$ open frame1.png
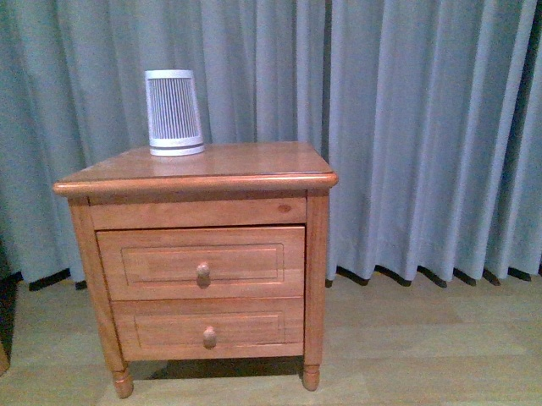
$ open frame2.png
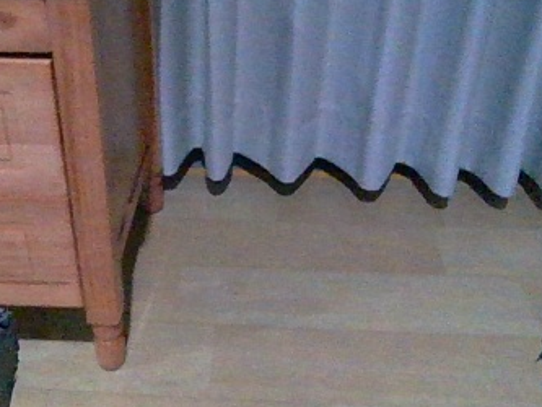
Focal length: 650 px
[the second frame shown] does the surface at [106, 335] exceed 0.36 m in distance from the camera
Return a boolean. True
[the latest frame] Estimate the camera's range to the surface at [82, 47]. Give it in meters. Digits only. 0.563
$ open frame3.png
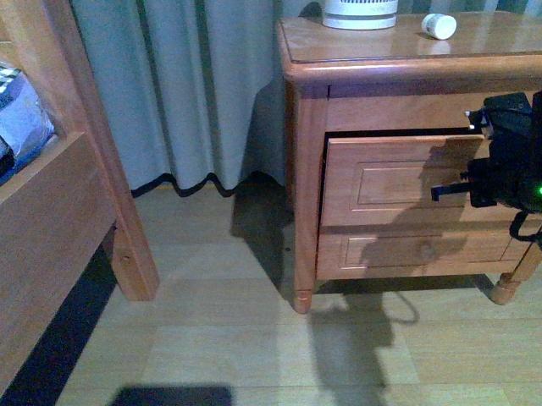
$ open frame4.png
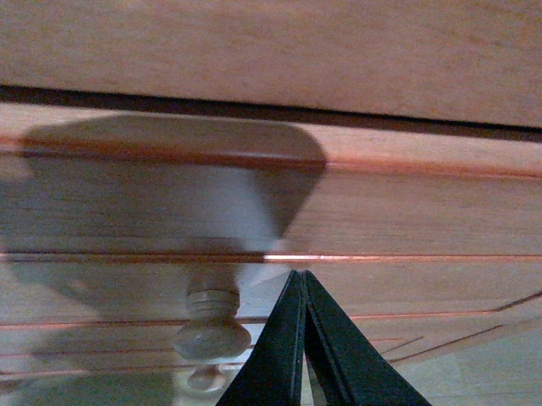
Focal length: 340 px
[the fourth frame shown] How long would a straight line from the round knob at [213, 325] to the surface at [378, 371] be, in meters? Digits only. 0.059
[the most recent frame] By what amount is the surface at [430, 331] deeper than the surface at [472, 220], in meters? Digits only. 0.122
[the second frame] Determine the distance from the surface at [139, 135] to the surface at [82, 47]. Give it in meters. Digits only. 0.302
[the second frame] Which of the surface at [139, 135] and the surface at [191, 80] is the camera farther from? surface at [191, 80]
